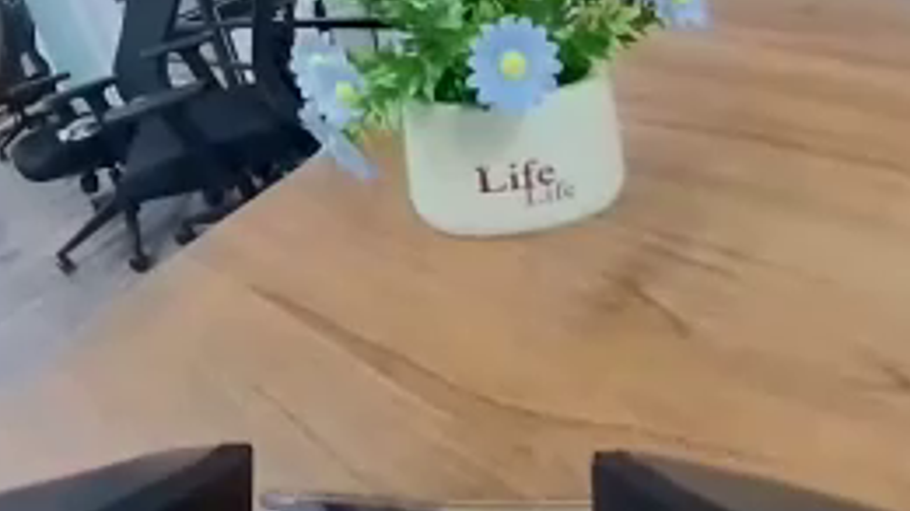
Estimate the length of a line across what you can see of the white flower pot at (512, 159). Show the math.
Actual size ≈ 11.5 cm
Opposite edges: (409, 184), (621, 137)
Size in pixels = √((621 - 409)² + (184 - 137)²) = 217 px
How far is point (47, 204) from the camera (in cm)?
232.5
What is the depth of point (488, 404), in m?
0.201
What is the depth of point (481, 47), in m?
0.188
